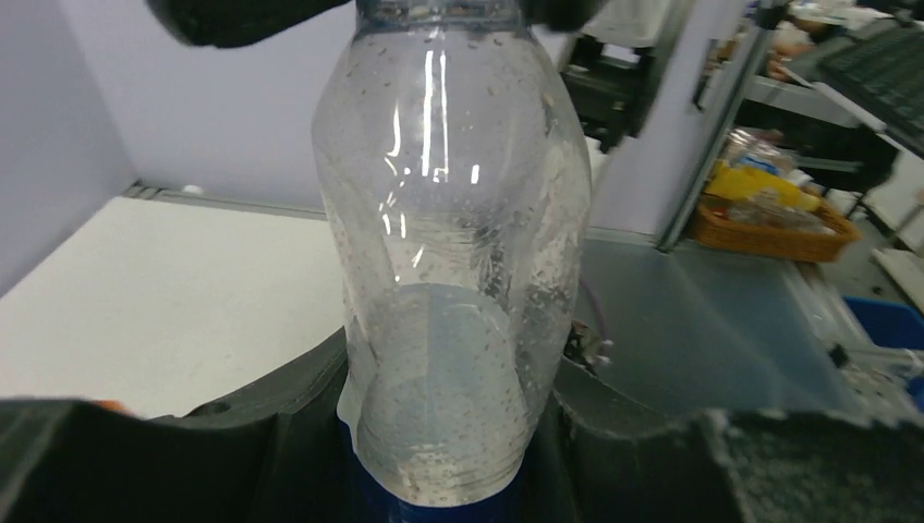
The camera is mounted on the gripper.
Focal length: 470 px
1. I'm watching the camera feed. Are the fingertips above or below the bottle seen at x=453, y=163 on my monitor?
Below
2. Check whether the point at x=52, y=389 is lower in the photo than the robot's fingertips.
Yes
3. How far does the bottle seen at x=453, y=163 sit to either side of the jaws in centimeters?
Right: 0.5 centimeters
